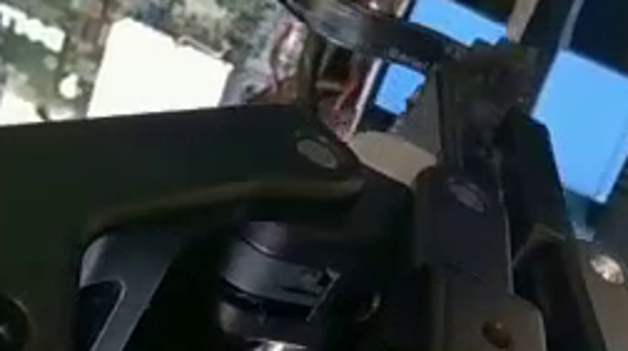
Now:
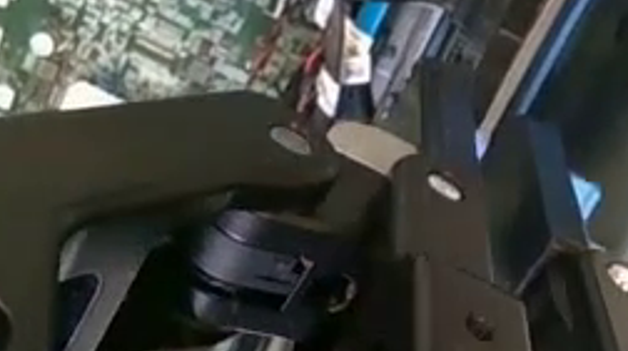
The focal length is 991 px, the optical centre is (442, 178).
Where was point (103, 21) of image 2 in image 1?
out of view
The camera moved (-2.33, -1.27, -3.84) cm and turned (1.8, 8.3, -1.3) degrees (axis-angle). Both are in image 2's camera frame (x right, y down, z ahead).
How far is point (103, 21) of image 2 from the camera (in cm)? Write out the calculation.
In image 1: out of view, so can't triangulate
Depth ~ 36.1 cm
